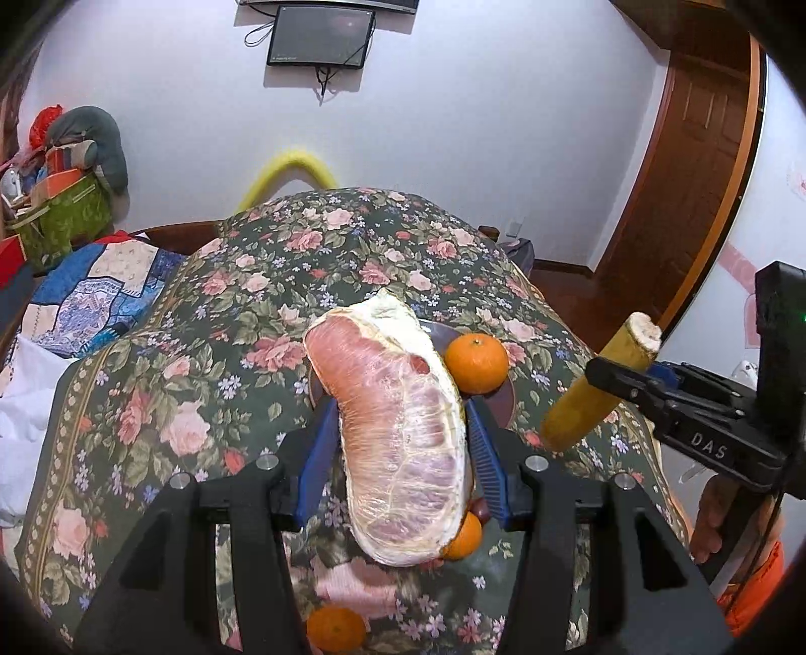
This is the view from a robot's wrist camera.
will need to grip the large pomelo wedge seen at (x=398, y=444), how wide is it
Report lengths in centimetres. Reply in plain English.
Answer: To fit around the large pomelo wedge seen at (x=398, y=444), the fingers should spread 4.7 cm.
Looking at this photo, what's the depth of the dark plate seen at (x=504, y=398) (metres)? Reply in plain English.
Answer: The z-distance from the camera to the dark plate seen at (x=504, y=398) is 0.281 m.
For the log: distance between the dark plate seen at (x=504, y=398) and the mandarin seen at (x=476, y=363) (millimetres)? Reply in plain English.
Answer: Measured in 3D, the distance from the dark plate seen at (x=504, y=398) to the mandarin seen at (x=476, y=363) is 47 mm.
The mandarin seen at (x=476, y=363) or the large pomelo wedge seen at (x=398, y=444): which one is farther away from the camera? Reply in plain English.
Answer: From the camera's viewpoint, the farther of the mandarin seen at (x=476, y=363) and the large pomelo wedge seen at (x=398, y=444) is the mandarin.
